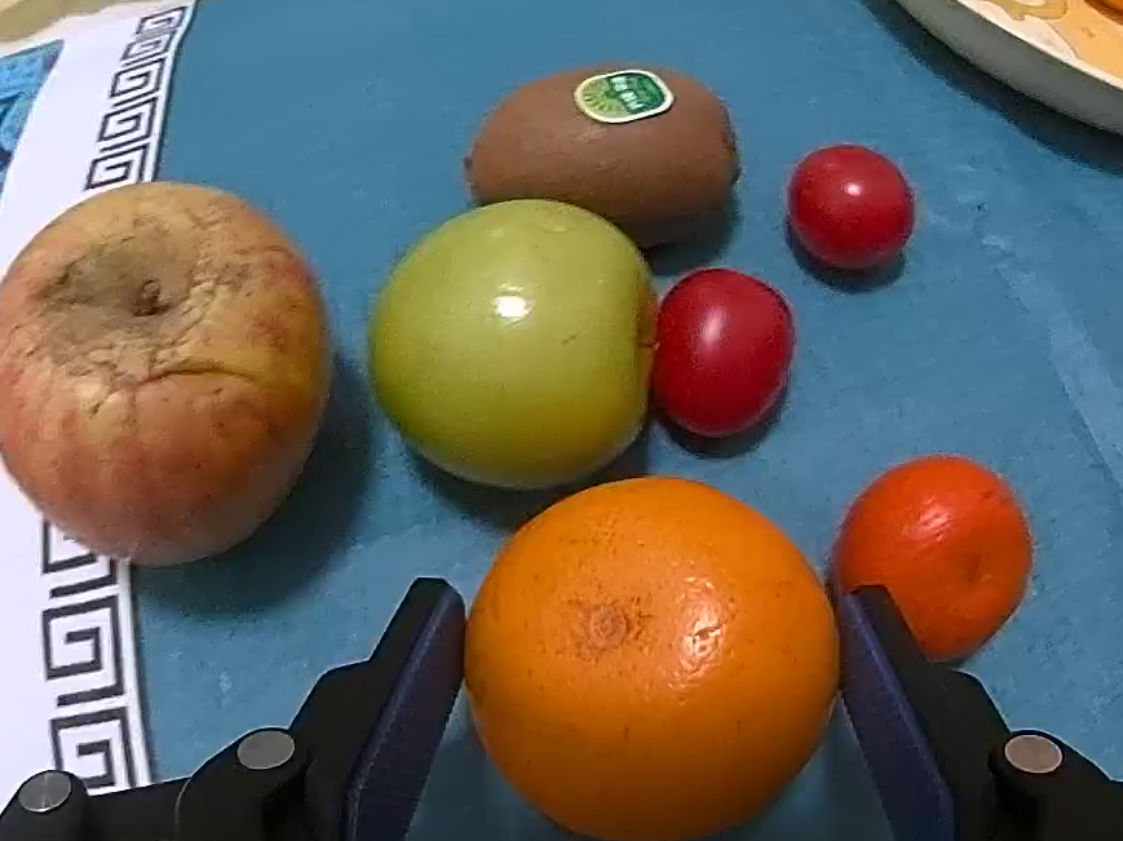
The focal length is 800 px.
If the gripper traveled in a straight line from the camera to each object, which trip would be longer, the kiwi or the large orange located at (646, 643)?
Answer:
the kiwi
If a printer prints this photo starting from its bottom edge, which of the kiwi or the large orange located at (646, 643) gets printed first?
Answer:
the large orange
